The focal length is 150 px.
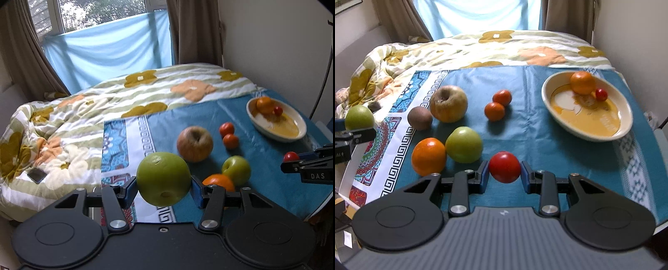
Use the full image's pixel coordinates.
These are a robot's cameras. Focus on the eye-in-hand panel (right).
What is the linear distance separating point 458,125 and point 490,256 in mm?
273

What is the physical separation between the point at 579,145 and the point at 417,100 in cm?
38.0

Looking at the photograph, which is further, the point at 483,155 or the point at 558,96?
the point at 558,96

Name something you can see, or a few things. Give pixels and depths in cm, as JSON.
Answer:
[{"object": "tomato", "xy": [505, 167], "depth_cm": 13.0}, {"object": "teal cloth", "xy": [542, 135], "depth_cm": 26.0}, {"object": "quilt", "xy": [480, 51], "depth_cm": 92.8}, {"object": "bowl", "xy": [626, 122], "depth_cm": 23.4}]

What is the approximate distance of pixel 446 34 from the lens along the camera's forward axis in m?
1.410

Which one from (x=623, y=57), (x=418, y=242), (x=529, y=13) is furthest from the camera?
(x=529, y=13)

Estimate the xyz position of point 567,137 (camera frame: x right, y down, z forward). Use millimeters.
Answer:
(111, 16, 254)

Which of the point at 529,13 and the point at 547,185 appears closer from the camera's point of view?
the point at 547,185

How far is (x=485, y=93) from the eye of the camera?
348 mm

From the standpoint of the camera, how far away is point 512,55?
835 millimetres

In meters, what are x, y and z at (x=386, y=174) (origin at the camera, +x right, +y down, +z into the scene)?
(-0.223, 0.088, 0.225)

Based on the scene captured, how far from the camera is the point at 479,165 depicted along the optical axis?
0.235 metres

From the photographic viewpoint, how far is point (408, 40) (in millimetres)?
1336

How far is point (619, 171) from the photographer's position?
8.01 inches

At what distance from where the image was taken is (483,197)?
0.662ft

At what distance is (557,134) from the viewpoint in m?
0.259

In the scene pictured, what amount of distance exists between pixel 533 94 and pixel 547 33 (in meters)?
1.033

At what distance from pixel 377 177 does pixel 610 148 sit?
44.6cm
